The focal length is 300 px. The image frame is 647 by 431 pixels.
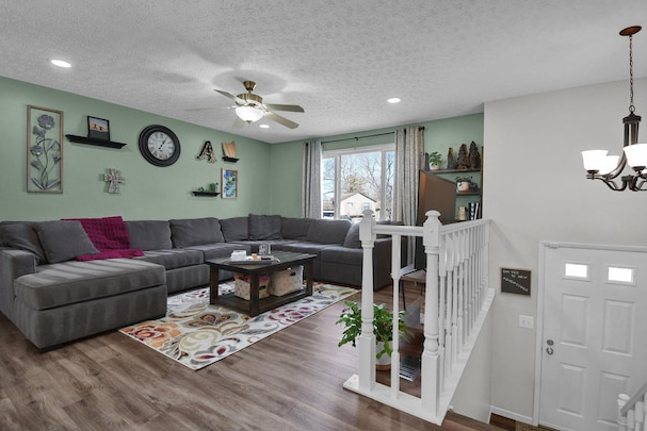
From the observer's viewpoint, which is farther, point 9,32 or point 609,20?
point 9,32

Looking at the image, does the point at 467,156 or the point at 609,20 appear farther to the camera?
the point at 467,156

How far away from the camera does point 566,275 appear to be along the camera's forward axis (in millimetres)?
3060

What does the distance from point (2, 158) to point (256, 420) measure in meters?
3.92

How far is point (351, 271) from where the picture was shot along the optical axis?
438 centimetres

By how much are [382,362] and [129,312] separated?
2276mm

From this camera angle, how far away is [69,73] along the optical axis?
10.3ft

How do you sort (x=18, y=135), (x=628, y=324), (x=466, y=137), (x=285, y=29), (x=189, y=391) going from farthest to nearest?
(x=466, y=137), (x=18, y=135), (x=628, y=324), (x=285, y=29), (x=189, y=391)

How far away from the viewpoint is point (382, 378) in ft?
6.45

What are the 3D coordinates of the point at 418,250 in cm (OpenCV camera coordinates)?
(71, 26, 227)

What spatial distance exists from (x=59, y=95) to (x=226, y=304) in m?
3.22

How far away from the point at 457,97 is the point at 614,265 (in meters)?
2.32

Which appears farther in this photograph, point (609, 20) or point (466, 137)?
point (466, 137)

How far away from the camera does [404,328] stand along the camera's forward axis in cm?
200

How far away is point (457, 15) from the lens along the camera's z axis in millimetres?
2030

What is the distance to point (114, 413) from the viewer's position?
5.51 ft

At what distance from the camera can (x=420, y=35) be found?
228 cm

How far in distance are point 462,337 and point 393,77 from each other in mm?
2458

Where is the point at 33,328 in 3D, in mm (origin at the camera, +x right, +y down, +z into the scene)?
(-2166, 843, 2296)

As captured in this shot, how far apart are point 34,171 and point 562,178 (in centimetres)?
579

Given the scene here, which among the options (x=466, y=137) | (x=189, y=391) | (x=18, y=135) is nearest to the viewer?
(x=189, y=391)

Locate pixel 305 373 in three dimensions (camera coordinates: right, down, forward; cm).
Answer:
(-12, 109, 211)

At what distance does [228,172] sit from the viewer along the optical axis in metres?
5.68
